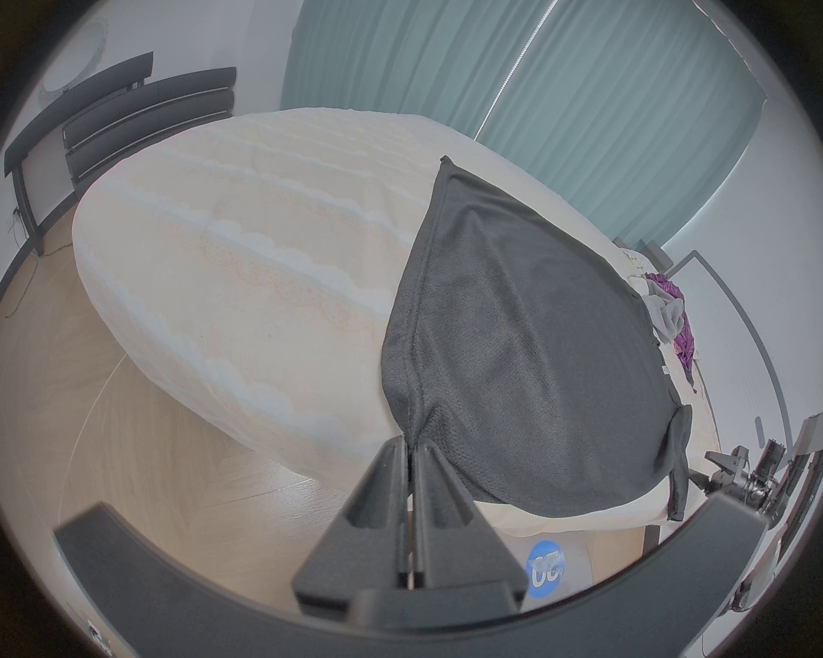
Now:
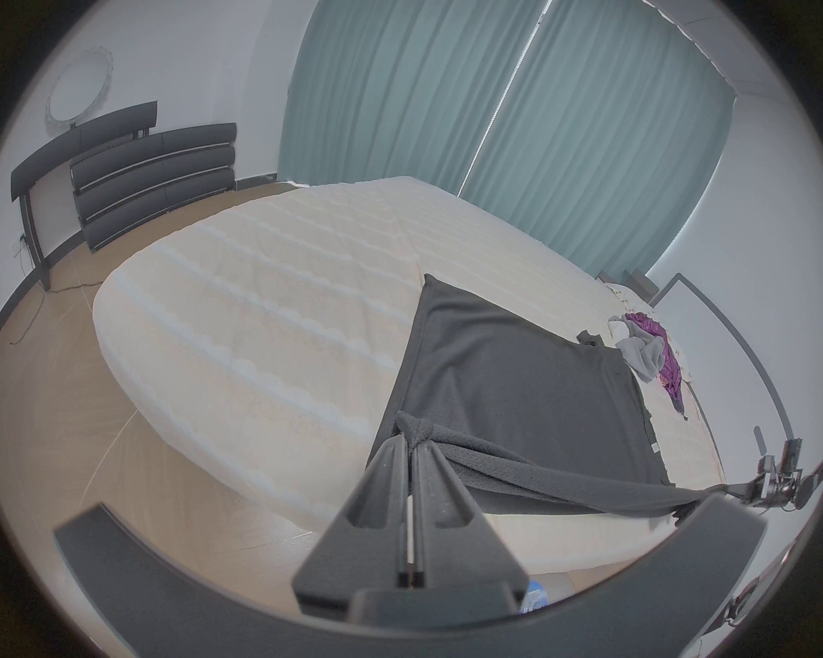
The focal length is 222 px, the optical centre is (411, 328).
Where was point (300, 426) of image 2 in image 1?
[291, 292]
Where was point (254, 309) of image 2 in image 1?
[249, 179]
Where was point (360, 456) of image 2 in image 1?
[379, 339]
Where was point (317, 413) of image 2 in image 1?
[318, 278]
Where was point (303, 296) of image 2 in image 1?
[309, 173]
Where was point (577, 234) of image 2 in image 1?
[595, 195]
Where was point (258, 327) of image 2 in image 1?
[250, 193]
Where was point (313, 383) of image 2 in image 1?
[316, 245]
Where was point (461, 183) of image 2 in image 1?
[476, 129]
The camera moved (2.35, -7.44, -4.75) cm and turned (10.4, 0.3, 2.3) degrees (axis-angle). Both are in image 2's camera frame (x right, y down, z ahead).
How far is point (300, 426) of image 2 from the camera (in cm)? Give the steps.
Same point in image 1: (291, 292)
Lens distortion: too large to triangulate
Depth by eye ≈ 15.7 cm
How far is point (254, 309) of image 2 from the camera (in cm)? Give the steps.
Same point in image 1: (249, 179)
Lens distortion: too large to triangulate
Depth by eye ≈ 21.0 cm
